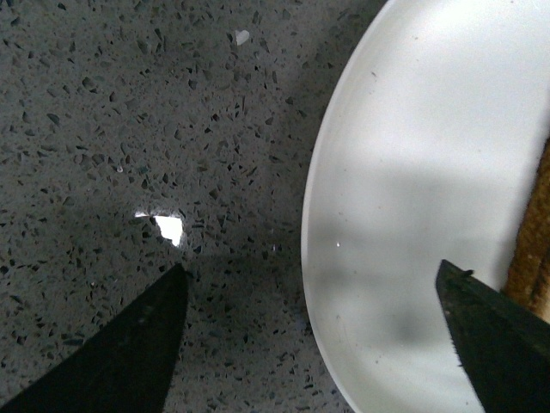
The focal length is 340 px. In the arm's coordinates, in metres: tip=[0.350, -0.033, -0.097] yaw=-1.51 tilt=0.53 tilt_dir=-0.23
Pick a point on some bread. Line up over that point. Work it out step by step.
Bread: pixel (528, 283)
Where the gripper would land: (309, 273)
Gap right in the image ≈ 0.074 m
Gap up in the image ≈ -0.003 m
Image right, in the arm's axes = (cos(yaw), sin(yaw)) = (cos(-1.51), sin(-1.51)) = (0.061, -0.998)
Image up, in the arm's axes = (-sin(yaw), cos(yaw)) = (0.998, 0.061)
Move = gap right × image right + gap up × image up = 0.074 × (0.061, -0.998) + (-0.003) × (0.998, 0.061) = (0.002, -0.074) m
Goal = tip + move = (0.350, -0.033) + (0.002, -0.074) = (0.352, -0.107) m
Distance to move = √(0.002² + (-0.074)²) = 0.074 m
Lined up to begin with (within 0.02 m)? 0.074 ≥ 0.02, so no
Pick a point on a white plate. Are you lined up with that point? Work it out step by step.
White plate: pixel (432, 135)
Where the gripper would land: (309, 273)
Gap right in the image ≈ 0.040 m
Gap up in the image ≈ 0.044 m
Image right, in the arm's axes = (cos(yaw), sin(yaw)) = (cos(-1.51), sin(-1.51)) = (0.061, -0.998)
Image up, in the arm's axes = (-sin(yaw), cos(yaw)) = (0.998, 0.061)
Move = gap right × image right + gap up × image up = 0.040 × (0.061, -0.998) + 0.044 × (0.998, 0.061) = (0.046, -0.037) m
Goal = tip + move = (0.350, -0.033) + (0.046, -0.037) = (0.396, -0.070) m
Distance to move = √(0.046² + (-0.037)²) = 0.059 m
Lined up (within 0.02 m)? 0.059 ≥ 0.02, so no
